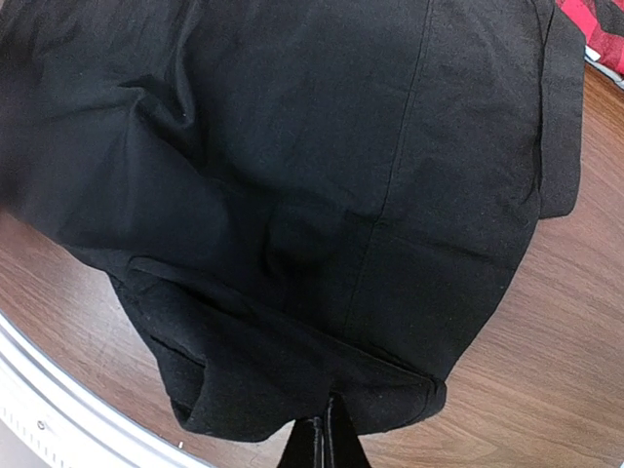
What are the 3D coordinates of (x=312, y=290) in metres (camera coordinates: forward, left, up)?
(0.197, 0.003, -0.035)

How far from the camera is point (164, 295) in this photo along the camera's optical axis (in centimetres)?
17.8

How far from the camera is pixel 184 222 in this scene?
7.65 inches

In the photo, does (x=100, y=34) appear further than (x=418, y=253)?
Yes

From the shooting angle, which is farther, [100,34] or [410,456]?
[100,34]

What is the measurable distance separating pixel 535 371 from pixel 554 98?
0.197m

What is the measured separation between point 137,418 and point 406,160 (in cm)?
26.8

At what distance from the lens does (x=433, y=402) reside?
0.184 meters

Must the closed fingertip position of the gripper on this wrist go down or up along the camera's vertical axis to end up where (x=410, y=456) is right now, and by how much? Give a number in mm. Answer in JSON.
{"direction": "down", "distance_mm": 105}

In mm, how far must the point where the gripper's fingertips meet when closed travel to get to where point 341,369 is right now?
77

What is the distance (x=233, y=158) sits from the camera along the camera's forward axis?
0.667 feet

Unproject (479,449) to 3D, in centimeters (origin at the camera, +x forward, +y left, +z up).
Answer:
(18.8, -12.1, -16.2)

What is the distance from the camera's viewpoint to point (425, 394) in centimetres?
17.9

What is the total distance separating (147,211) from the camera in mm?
195

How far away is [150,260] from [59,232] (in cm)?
9.4

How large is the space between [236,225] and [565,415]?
29.4 cm

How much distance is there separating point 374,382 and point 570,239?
176 millimetres

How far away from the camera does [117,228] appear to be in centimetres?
19.7

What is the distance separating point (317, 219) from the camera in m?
0.199

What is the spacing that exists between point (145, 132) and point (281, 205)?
0.352ft

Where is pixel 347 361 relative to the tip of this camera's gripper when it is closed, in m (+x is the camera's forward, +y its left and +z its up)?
(0.082, -0.015, -0.017)

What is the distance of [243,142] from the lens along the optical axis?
203 millimetres

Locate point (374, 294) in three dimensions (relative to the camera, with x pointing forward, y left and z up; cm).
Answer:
(19.3, -3.5, -3.8)

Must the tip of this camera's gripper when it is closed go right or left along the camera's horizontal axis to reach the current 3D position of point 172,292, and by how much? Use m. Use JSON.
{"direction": "left", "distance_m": 0.087}

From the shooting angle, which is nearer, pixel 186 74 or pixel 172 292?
pixel 172 292
